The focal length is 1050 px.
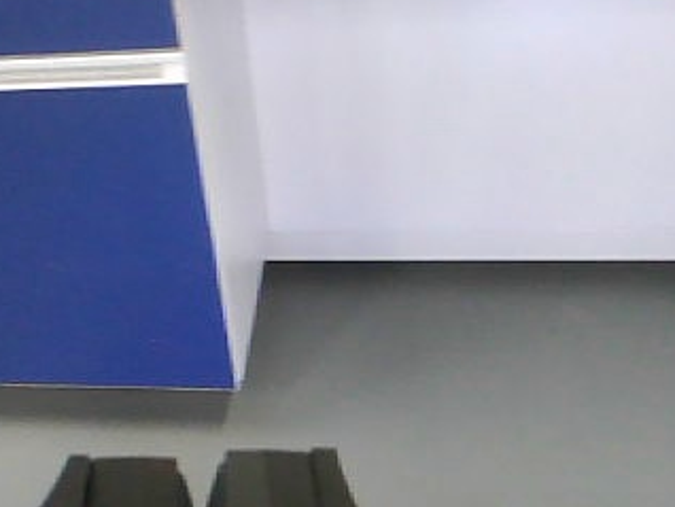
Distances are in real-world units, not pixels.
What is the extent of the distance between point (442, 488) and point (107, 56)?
61.6 cm

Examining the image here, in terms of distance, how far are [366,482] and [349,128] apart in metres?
0.478

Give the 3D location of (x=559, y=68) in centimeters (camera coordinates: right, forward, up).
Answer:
(27.5, 135.3, 23.1)

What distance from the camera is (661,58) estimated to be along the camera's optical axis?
133.7 centimetres

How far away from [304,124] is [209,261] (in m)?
0.343

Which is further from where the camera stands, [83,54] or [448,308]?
[448,308]

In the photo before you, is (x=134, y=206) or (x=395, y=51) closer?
(x=134, y=206)

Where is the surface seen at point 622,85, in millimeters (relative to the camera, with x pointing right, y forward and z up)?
(353, 1363, 210)

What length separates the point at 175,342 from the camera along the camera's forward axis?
122.1 cm

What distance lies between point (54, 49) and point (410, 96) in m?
0.536

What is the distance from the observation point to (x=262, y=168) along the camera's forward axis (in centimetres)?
145.4

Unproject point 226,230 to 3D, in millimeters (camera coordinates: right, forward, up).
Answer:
(-127, 1189, 27)

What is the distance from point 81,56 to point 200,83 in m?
0.129

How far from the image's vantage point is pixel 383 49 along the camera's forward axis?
4.427 feet

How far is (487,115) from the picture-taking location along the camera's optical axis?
139.8 centimetres

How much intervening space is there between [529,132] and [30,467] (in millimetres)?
778

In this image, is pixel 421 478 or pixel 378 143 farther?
pixel 378 143

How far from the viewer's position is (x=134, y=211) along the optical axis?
1.113 meters

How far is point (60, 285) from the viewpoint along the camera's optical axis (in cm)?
118.2

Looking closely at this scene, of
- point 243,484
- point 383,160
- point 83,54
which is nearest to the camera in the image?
point 243,484

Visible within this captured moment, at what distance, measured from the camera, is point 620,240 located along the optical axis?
1503 millimetres

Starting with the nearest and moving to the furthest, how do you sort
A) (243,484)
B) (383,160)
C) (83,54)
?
(243,484) < (83,54) < (383,160)

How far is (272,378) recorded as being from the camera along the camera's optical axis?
1.382m
